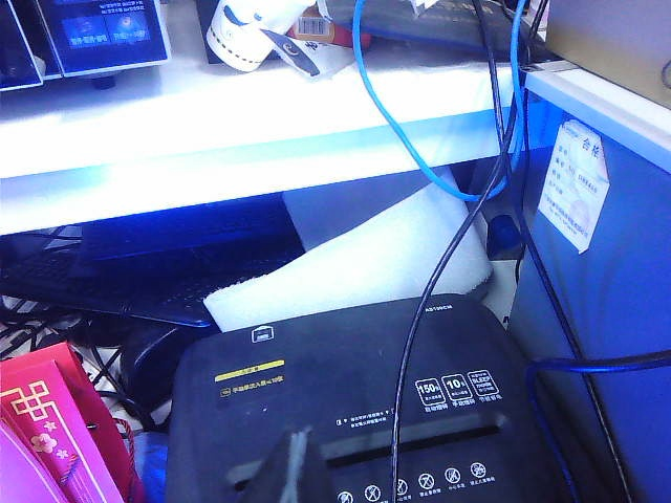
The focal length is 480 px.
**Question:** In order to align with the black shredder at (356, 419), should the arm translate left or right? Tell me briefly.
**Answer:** Right, I think.

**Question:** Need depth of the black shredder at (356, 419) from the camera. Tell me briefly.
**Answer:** The depth is 40.7 centimetres.

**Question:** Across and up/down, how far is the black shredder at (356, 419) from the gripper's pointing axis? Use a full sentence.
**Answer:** It's 1.8 centimetres to the right and 25.5 centimetres down in the gripper's frame.

